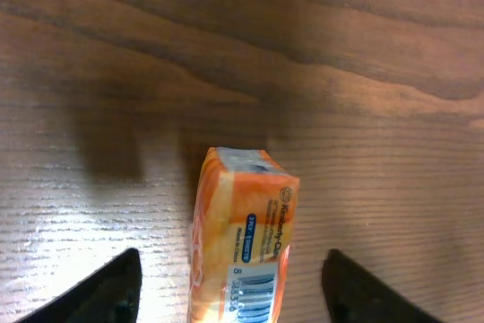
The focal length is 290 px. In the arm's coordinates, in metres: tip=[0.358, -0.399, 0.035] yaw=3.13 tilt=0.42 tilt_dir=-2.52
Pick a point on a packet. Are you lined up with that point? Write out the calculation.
Packet: pixel (246, 198)
Where the gripper would land: (226, 264)
Gap right in the picture: about 0.002 m
Gap up in the picture: about 0.026 m
Picture right, in the arm's axes = (cos(yaw), sin(yaw)) = (cos(3.13), sin(3.13)) = (-1.000, 0.012)
Picture up, in the arm's axes = (-sin(yaw), cos(yaw)) = (-0.012, -1.000)
Move = gap right * picture right + gap up * picture up = 0.002 * (-1.000, 0.012) + 0.026 * (-0.012, -1.000) = (-0.002, -0.026) m
Goal = tip + move = (0.358, -0.399) + (-0.002, -0.026) = (0.356, -0.425) m
Length of the move = sqrt((-0.002)^2 + (-0.026)^2) = 0.026 m
Lined up (within 0.02 m)? 0.026 >= 0.02, so no
